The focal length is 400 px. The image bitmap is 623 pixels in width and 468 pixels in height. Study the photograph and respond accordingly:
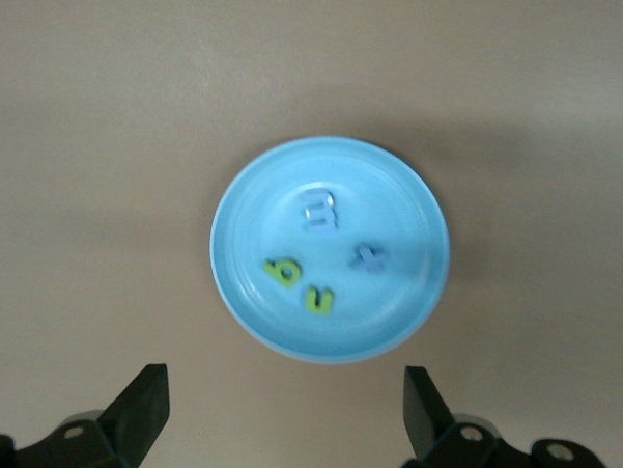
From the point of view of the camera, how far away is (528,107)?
1.044 feet

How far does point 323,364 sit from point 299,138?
0.220m

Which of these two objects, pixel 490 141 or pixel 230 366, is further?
pixel 230 366

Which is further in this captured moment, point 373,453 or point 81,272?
point 373,453

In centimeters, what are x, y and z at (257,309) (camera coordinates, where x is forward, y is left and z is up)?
(37.1, 5.0, -7.0)

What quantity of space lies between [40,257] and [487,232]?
41.9cm

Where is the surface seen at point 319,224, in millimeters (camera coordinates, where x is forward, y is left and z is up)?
(353, -7, 8)

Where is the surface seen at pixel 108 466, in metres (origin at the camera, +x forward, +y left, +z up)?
(0.084, 0.043, -0.049)

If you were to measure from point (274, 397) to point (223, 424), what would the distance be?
6.8cm

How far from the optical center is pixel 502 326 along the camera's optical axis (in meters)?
0.373

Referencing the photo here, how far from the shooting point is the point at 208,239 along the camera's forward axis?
0.369 meters

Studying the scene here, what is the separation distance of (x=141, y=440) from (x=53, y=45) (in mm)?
340

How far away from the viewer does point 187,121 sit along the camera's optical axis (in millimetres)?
340

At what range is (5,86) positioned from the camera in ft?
1.123

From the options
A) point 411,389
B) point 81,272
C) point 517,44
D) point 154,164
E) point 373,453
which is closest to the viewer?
point 411,389

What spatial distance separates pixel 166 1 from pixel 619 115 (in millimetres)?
368

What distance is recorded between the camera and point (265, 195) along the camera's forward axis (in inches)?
13.66

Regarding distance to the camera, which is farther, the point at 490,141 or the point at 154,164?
the point at 154,164

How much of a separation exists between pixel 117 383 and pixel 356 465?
271 mm

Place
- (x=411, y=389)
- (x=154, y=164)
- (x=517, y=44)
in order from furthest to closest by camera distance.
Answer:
(x=154, y=164), (x=517, y=44), (x=411, y=389)

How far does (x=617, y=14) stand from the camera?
0.972 feet

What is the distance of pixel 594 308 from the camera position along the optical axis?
361 millimetres

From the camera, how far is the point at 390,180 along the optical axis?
1.090 feet
